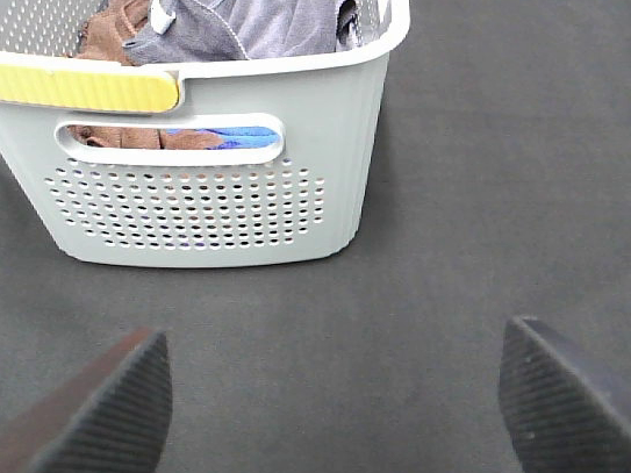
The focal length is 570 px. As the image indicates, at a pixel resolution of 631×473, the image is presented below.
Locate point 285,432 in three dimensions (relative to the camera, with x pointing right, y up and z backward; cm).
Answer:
(-1.9, -12.3, -36.7)

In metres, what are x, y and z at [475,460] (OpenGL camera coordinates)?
(0.098, -0.137, -0.356)

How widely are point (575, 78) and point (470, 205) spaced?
0.738ft

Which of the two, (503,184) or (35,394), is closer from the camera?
(35,394)

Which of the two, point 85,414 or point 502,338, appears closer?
point 85,414

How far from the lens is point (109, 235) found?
40.5 cm

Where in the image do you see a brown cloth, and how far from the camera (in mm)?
(107,29), 511 mm

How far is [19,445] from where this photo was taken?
0.078 metres

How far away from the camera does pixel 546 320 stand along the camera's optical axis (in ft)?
1.363

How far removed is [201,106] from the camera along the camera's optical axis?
0.981 ft

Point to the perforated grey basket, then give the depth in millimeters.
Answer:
(212, 198), 368 millimeters

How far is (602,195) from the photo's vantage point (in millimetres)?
488

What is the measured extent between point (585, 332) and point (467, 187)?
0.498ft

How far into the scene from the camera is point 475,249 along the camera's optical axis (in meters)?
0.453

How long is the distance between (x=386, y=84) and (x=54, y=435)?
1.783ft

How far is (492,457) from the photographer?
1.174 feet

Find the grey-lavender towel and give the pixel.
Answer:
(258, 12)

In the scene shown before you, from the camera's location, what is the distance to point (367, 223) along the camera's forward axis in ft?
1.537

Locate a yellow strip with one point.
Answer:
[72,83]

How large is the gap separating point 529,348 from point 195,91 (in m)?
0.230

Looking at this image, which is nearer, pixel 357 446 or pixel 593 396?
pixel 593 396
